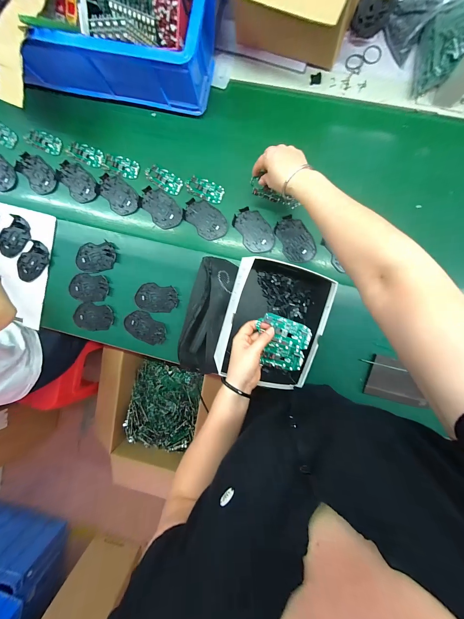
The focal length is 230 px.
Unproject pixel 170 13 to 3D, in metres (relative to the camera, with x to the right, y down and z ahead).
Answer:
(-0.116, -0.553, 0.425)

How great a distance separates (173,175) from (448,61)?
580 mm

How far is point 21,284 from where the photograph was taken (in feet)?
2.167

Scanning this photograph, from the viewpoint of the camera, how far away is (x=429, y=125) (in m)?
0.514

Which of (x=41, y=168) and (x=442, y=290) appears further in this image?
(x=41, y=168)

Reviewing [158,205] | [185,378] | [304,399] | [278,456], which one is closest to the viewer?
[278,456]

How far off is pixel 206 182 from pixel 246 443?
21.73 inches

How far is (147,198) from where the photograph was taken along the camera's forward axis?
1.878 ft

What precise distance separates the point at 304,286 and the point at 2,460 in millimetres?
1721

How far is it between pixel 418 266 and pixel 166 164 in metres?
0.570

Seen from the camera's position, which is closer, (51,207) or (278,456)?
(278,456)

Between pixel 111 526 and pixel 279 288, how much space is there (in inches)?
92.37

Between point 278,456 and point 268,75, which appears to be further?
point 268,75

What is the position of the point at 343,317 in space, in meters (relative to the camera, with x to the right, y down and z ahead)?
(0.274, 0.019, 0.557)

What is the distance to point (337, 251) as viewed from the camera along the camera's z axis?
32.7cm

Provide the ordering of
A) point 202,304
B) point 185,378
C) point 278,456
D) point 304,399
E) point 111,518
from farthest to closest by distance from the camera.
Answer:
point 111,518 → point 185,378 → point 202,304 → point 304,399 → point 278,456

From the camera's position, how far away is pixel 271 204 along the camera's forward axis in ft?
1.789

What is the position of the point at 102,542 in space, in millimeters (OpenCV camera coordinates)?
(-797, 1434, 1399)

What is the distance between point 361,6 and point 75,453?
100.61 inches

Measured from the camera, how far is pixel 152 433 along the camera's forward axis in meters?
1.055

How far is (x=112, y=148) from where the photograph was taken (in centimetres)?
57.2

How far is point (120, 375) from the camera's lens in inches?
38.68

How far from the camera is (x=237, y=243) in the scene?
1.849 ft
